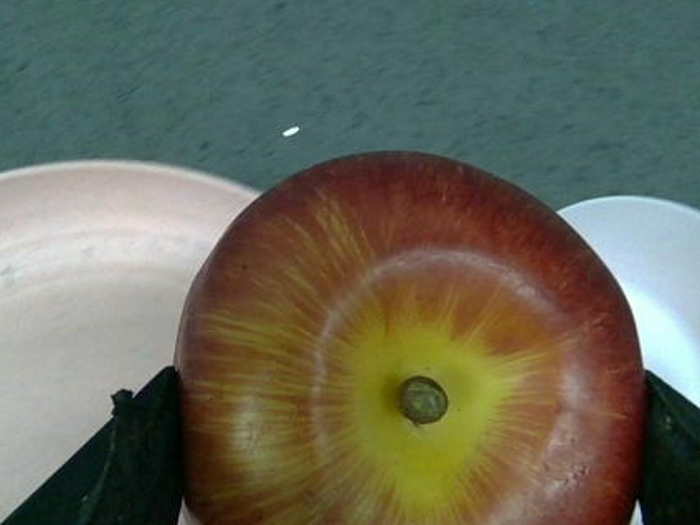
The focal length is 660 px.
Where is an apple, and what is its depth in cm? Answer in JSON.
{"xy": [413, 402], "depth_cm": 8.6}
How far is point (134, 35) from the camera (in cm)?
27.9
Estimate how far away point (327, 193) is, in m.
0.10
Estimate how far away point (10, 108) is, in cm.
25.7
